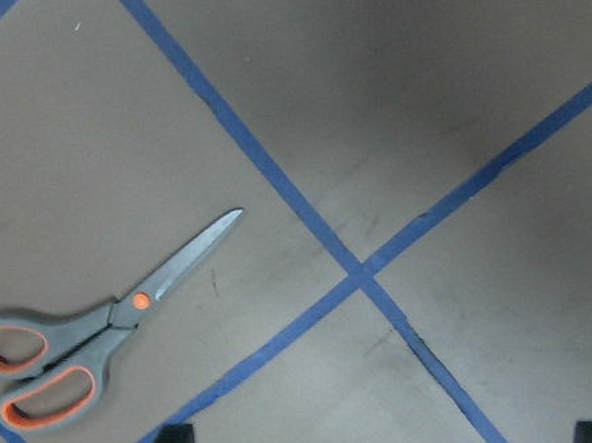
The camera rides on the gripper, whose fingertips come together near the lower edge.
Query: how far till the fingertips are even with the scissors at <58, 356>
Result: 0.216 metres
Query: For alignment with the scissors at <58, 356>, what lateral step should the arm take?
Result: 0.190 metres left
